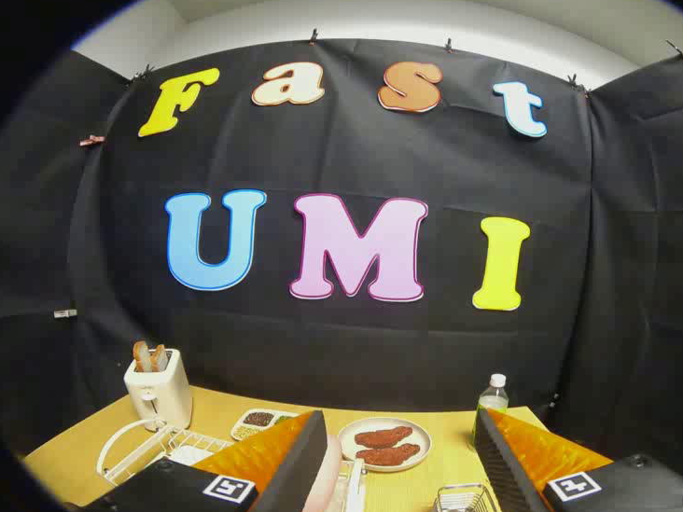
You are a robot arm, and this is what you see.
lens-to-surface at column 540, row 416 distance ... 75.1 cm
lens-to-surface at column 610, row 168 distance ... 70.1 cm
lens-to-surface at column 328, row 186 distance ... 79.3 cm
